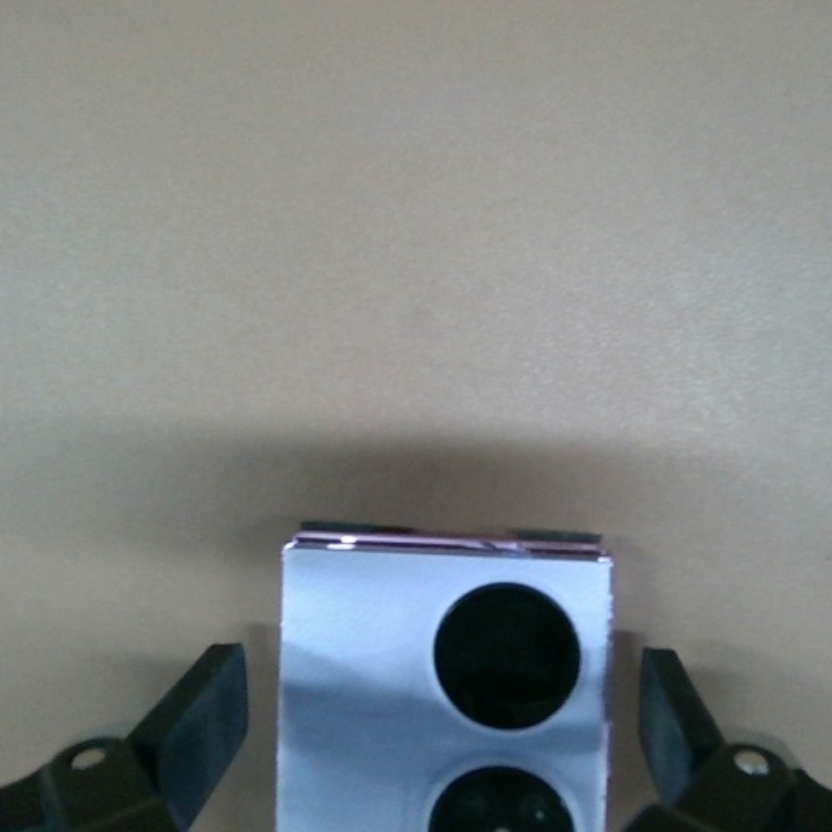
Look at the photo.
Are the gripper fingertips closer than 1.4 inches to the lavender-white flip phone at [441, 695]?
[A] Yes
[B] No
A
